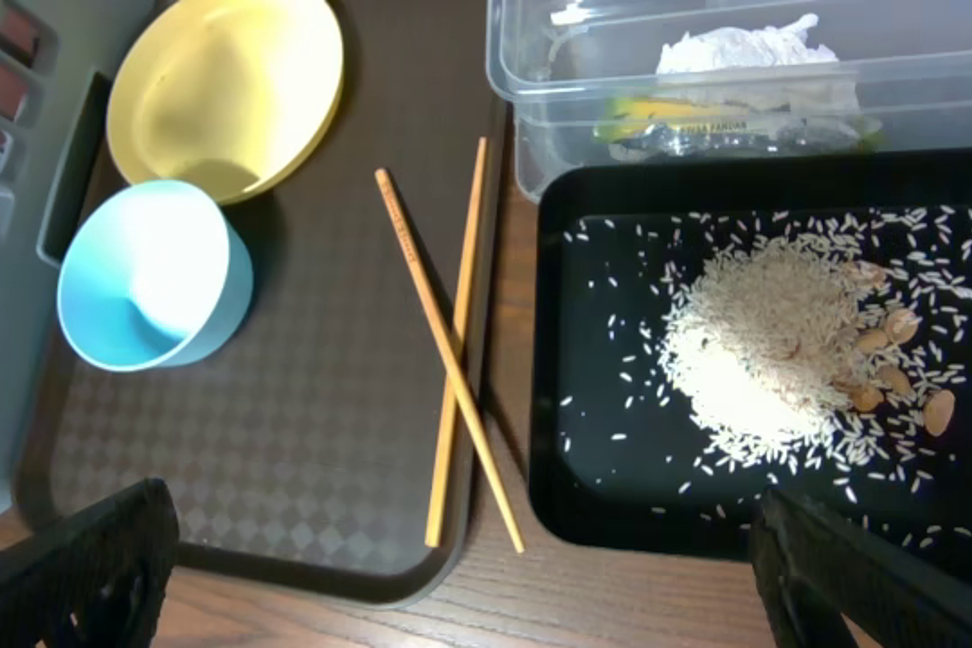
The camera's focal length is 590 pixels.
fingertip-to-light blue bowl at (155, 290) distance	36.4 cm
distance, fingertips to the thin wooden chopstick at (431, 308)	24.3 cm
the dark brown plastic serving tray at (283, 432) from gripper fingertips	27.4 cm
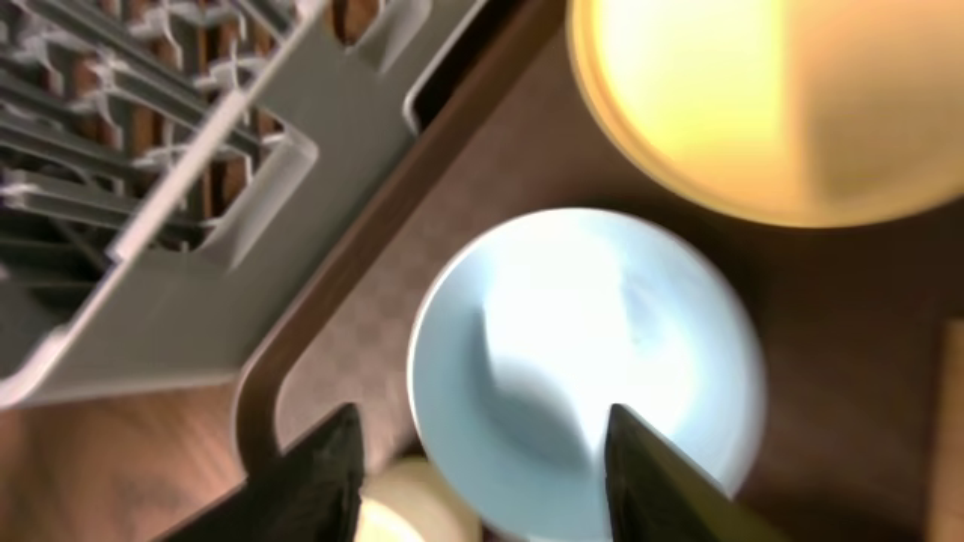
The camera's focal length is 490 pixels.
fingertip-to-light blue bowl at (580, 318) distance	12.6 cm
